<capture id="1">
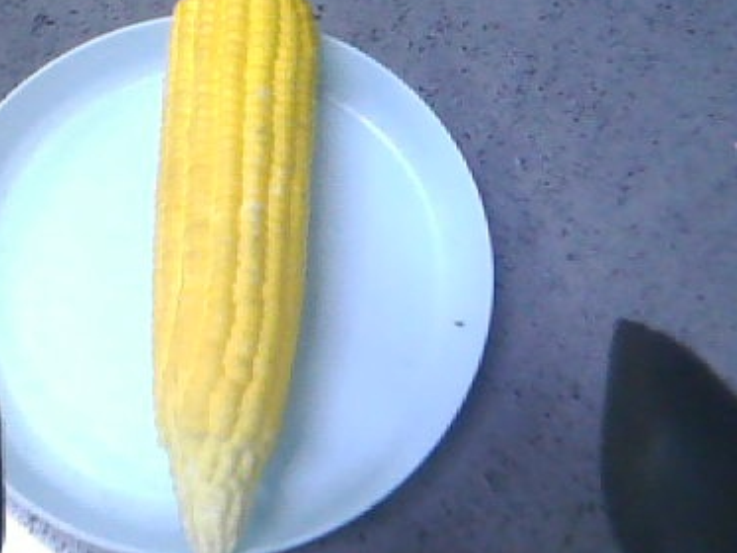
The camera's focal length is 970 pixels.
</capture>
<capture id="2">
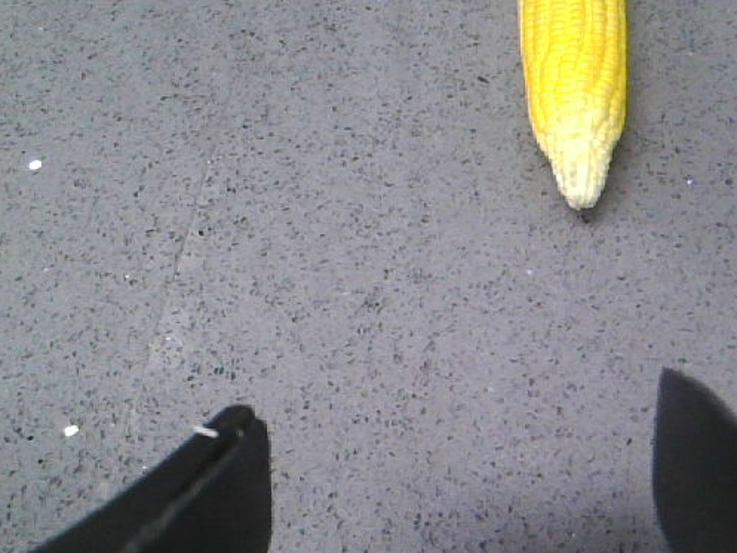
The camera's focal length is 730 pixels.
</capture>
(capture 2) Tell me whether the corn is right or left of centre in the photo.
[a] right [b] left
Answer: a
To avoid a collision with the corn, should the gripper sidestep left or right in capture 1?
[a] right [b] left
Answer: a
